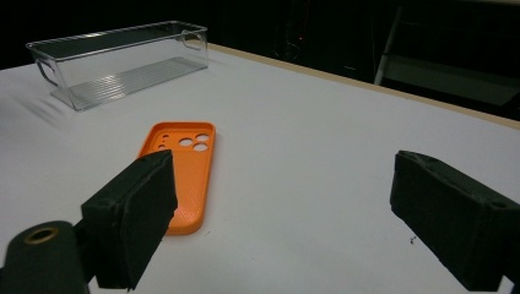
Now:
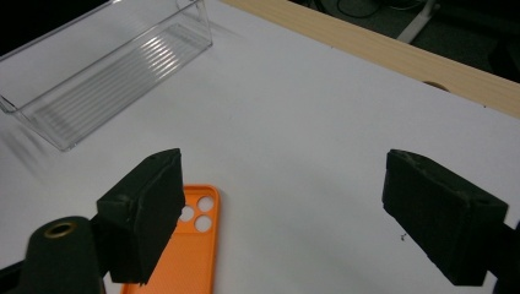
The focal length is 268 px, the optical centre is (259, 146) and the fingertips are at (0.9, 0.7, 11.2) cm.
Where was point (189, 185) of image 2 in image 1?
[189, 122]
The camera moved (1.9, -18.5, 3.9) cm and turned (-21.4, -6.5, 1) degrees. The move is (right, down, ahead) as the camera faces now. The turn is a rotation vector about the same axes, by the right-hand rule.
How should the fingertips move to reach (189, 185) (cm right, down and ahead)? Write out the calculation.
In image 1: (189, 122)
Lens distortion: small
Without the rotation = (189, 122) rotated by (21.4, 6.5, -1) degrees = (214, 15)
Disparity in y = 15 - 185 = -170 px
Pixels from centre = 15 - 146 = -131 px
Depth = (focal length · move down - pixels from centre · move ahead) / disparity = (268 · (-18.5) - (-131) · 3.9) / (-170) = (-4958 - (-510.9)) / (-170) = -4447.1 / (-170) = 26.2 cm
Right of the camera = (x - centre x) · depth / focal length = (189 - 259) · 26.2 / 268 = -6.8 cm
Down from the camera = (y - centre y) · depth / focal length = (185 - 146) · 26.2 / 268 = 3.8 cm
From the fingertips = (right, down, depth) - fingertips = (-6.8, 3.8, 26.2) - (0.9, 0.7, 11.2) = (-7.7, 3.1, 15.0) cm
Between the fingers? no
